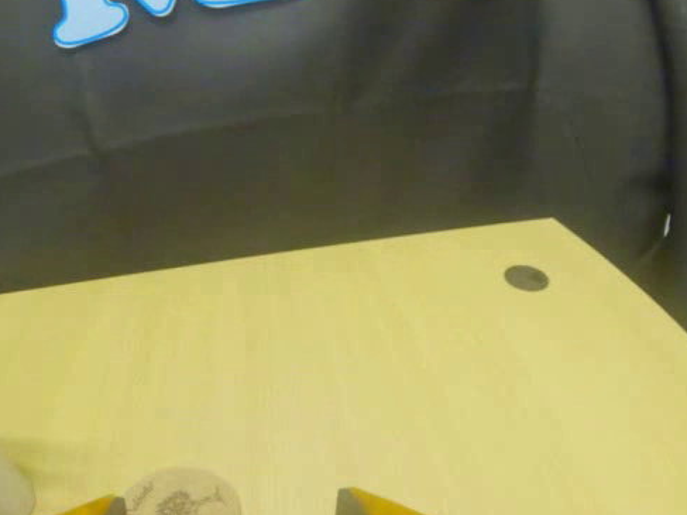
Operator: Could you estimate how far the spot at pixel (466, 510) is from the camera? Use a full sentence.
Robot: The spot at pixel (466, 510) is at a depth of 251 millimetres.
Operator: What depth would a depth sensor at the camera report for the spot at pixel (583, 361)? Use a full sentence.
Robot: The camera sees the spot at pixel (583, 361) at a depth of 376 millimetres.
Operator: I'd like the distance from the camera to the spot at pixel (177, 484). Use a full sentence.
Robot: By my estimate, the spot at pixel (177, 484) is 265 millimetres from the camera.
